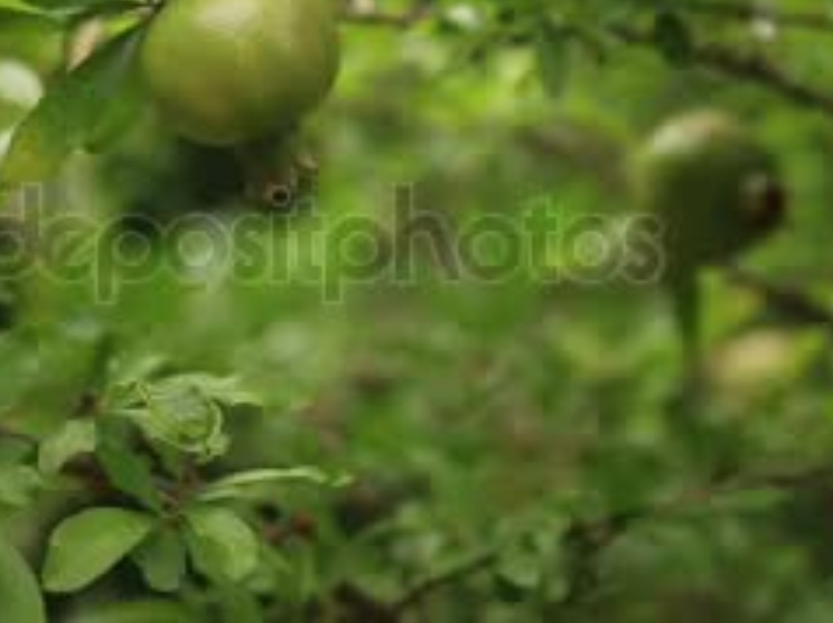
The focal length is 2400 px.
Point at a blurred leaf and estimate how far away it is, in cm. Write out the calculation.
Position in the image: (71, 113)
Edges: (5, 183), (141, 33)
Size in pixels = sqrt((141 - 5)^2 + (183 - 33)^2) = 202 px
Real size: about 5.2 cm
Distance from the camera = focal length * real size / size in pixels = 2400 * 5.2 / 202 = 61.8 cm
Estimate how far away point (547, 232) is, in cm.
88.1
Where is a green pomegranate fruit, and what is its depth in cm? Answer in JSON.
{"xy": [246, 64], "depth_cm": 59.7}
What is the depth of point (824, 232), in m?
1.014
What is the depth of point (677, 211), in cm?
83.0
